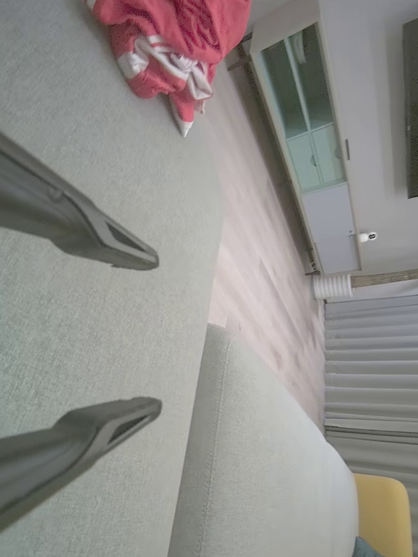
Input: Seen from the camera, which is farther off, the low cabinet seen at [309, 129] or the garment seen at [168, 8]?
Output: the low cabinet
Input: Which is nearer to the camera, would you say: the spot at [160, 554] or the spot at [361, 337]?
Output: the spot at [160, 554]
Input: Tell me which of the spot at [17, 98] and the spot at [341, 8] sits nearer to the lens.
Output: the spot at [17, 98]
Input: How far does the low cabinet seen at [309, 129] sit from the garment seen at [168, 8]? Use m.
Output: 2.04 m
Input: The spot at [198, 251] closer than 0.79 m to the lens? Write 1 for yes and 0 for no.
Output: 1
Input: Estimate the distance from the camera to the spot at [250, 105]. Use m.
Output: 2.27 m
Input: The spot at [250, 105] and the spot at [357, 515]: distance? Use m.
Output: 2.79 m
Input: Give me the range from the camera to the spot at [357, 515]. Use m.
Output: 1.95 m
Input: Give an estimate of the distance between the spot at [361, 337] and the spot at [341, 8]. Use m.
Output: 2.97 m
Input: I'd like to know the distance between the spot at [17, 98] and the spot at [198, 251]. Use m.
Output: 0.28 m
